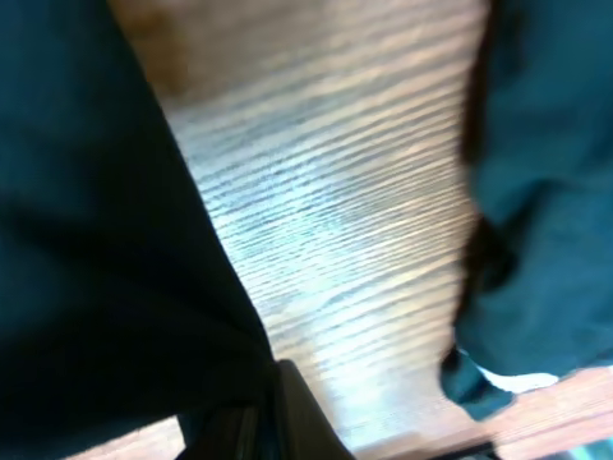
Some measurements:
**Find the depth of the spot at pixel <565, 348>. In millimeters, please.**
193 millimeters.

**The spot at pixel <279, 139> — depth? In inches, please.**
Its depth is about 5.8 inches.

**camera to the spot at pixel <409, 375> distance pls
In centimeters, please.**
Around 25.1 centimeters.

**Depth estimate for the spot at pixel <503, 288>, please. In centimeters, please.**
It's 16.9 centimeters away.

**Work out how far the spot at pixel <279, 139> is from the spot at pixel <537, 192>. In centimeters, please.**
About 9.1 centimeters.

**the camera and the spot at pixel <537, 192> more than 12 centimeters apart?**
yep

